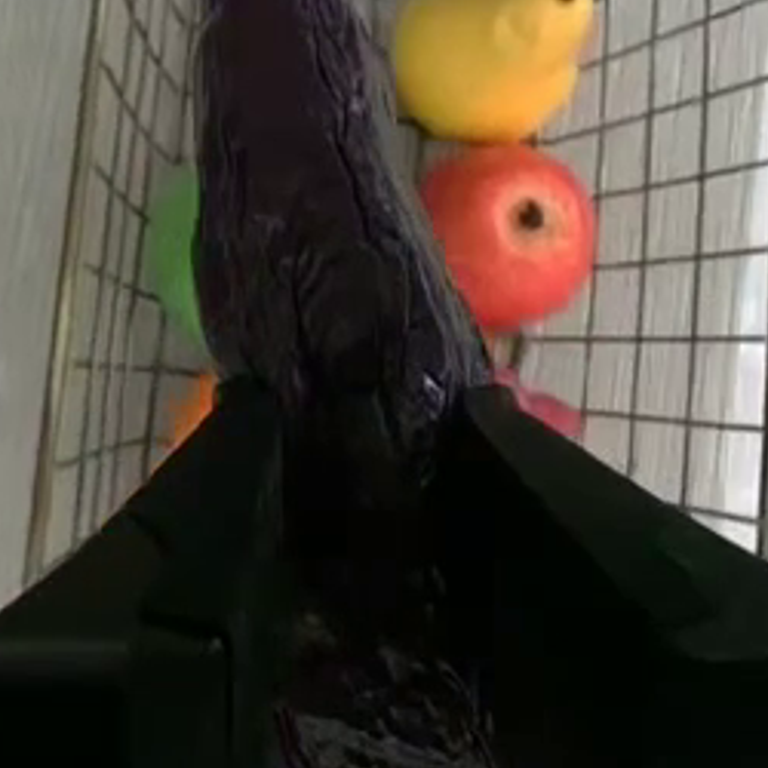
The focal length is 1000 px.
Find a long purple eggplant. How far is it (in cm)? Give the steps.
Pixel: (336, 317)
Edges: (202, 297), (443, 264)
Apparent size = √((443 - 202)² + (297 - 264)²) = 243 px
True size ≈ 2.6 cm
Distance from the camera = focal length · true size / apparent size = 1000 · 2.6 / 243 = 10.7 cm
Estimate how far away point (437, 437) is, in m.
0.10
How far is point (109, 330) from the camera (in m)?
0.40
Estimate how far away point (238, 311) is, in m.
0.11
